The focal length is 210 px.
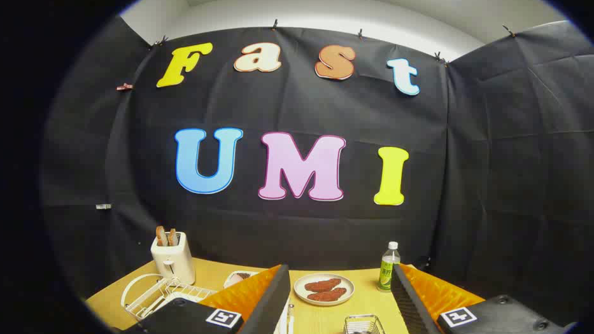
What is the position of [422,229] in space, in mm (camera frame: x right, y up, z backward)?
(614, -361, -857)

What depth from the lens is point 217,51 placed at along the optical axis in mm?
851

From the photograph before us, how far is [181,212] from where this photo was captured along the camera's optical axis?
78.8 centimetres

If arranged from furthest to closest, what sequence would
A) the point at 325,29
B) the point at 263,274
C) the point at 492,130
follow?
1. the point at 325,29
2. the point at 492,130
3. the point at 263,274

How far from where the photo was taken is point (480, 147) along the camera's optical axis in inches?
27.34

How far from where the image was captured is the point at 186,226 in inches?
30.87

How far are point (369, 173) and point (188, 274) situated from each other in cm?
83.8

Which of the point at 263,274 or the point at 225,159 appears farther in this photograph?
the point at 225,159

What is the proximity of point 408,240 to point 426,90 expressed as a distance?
922mm

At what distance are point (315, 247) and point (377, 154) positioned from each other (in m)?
0.530

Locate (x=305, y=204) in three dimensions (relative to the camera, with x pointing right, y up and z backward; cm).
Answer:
(3.0, -17.0, -81.8)

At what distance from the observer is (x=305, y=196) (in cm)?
82.1

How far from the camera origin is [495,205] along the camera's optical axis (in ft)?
1.909

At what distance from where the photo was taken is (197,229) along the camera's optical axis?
0.785m

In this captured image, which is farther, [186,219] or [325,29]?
[325,29]

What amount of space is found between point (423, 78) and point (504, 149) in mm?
625

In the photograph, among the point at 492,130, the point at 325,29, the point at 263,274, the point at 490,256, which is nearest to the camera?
the point at 263,274

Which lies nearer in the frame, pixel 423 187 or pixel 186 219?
pixel 186 219

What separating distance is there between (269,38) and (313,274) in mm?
1232

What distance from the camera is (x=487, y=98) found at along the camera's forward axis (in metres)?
0.655

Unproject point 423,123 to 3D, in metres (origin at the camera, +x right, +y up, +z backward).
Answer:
(0.618, 0.267, -0.886)

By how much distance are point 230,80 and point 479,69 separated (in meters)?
1.281

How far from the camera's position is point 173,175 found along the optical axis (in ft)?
2.617
